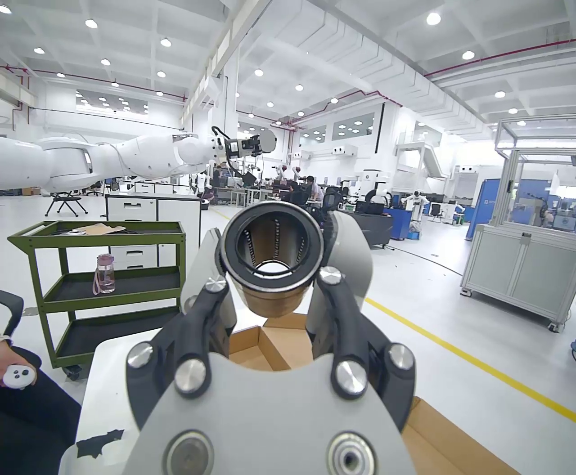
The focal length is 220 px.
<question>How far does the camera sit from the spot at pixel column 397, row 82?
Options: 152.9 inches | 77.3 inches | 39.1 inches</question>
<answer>152.9 inches</answer>
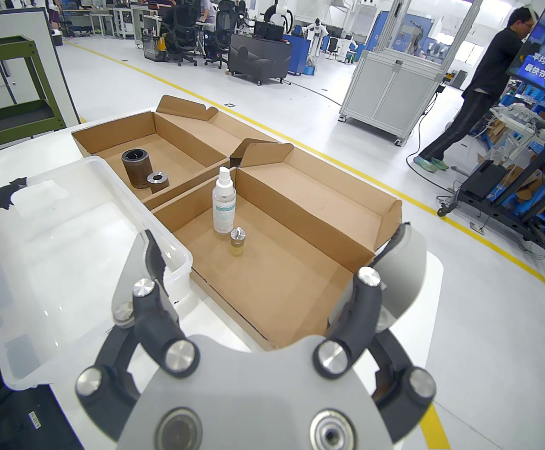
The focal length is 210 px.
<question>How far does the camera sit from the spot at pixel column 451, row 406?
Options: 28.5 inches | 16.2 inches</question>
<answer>28.5 inches</answer>
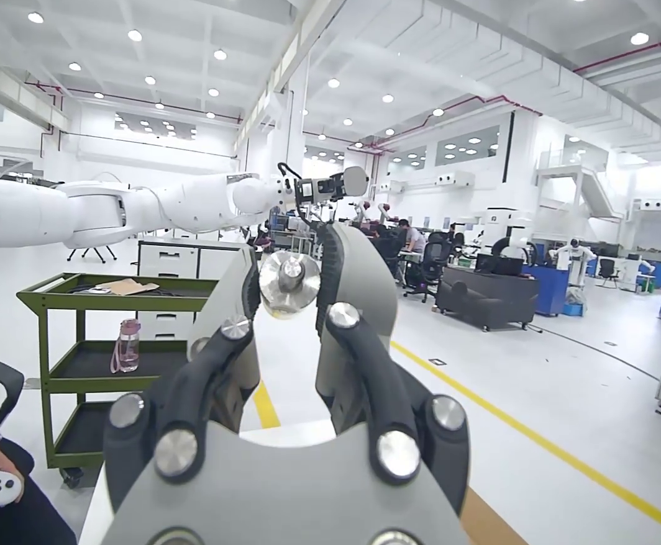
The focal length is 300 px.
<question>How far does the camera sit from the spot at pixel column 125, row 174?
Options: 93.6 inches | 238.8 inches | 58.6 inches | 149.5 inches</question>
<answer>238.8 inches</answer>
